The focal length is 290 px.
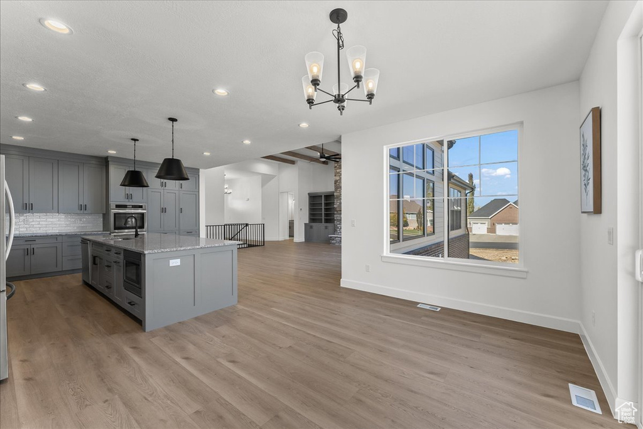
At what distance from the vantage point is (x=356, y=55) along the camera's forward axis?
1.86 meters

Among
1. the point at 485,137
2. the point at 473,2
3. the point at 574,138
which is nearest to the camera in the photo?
the point at 473,2

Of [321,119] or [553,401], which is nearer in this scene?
[553,401]

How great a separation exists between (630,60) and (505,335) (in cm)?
241

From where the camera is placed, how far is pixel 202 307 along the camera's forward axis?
139 inches

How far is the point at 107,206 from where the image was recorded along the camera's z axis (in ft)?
21.2

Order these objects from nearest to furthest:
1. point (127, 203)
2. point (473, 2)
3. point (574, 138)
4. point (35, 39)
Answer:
point (473, 2) < point (35, 39) < point (574, 138) < point (127, 203)

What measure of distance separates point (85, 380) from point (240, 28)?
2.80 meters

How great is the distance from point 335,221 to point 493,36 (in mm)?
9728

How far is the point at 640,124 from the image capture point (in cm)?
163

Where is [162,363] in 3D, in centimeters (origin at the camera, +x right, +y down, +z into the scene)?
(-130, 122, 237)

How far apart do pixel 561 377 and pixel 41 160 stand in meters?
8.39

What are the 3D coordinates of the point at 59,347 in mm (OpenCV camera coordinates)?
(-2389, 1216, 2637)

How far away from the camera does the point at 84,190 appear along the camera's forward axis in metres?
6.26

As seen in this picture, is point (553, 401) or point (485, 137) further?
point (485, 137)

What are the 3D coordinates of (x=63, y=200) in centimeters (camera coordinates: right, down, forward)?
(-531, -29, 596)

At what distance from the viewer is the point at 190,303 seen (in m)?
3.41

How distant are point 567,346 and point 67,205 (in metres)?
8.35

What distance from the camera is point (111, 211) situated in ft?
21.1

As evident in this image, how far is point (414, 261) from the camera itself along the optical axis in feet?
13.1

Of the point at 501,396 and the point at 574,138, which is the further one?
the point at 574,138

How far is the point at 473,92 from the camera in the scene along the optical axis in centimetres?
316

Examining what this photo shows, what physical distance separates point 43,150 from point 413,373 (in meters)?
7.46
